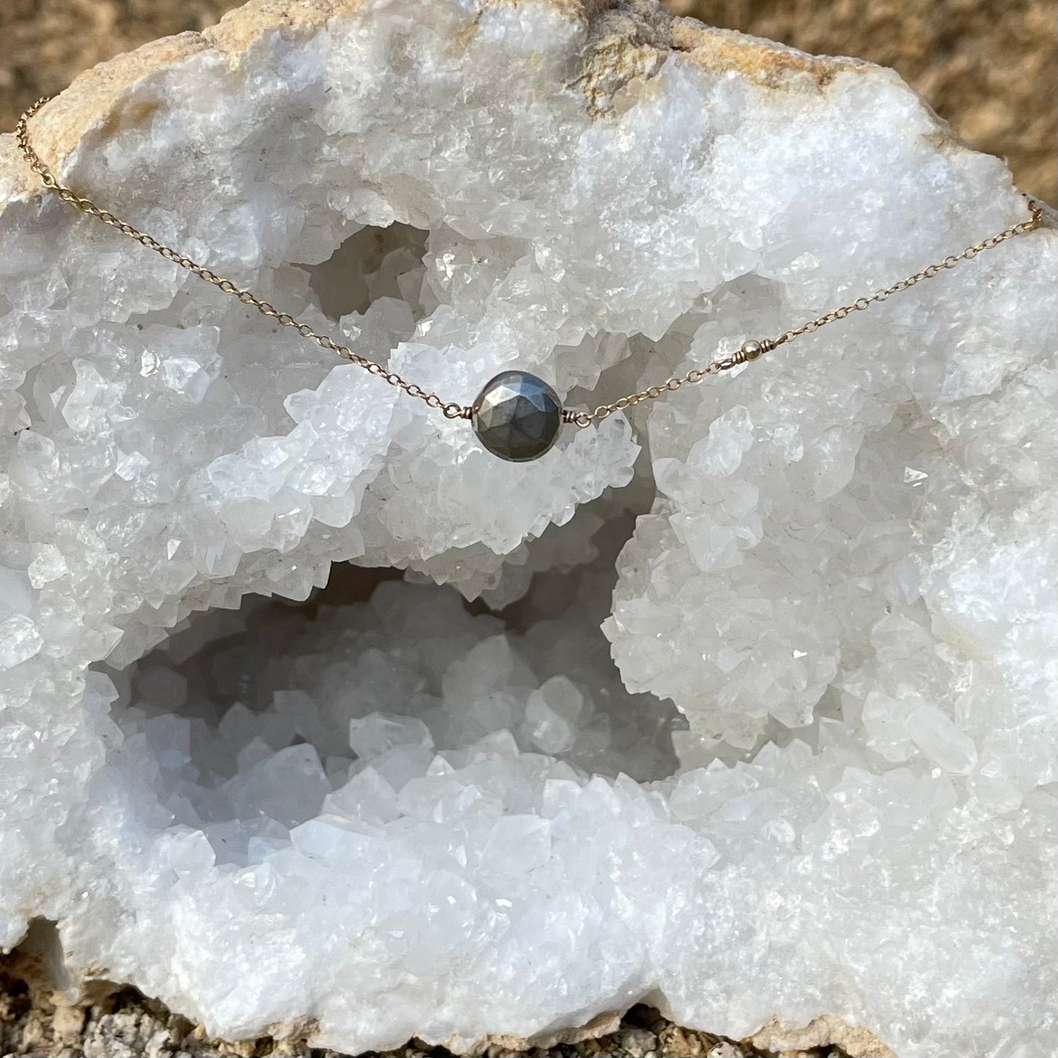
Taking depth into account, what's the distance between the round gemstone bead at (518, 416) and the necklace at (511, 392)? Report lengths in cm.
0.3 cm.
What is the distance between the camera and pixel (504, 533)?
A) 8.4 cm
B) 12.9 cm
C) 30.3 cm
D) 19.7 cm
D) 19.7 cm
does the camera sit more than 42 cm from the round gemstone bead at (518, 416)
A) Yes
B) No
B) No
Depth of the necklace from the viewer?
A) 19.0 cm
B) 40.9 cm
A) 19.0 cm
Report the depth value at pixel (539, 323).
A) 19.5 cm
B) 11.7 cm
A) 19.5 cm
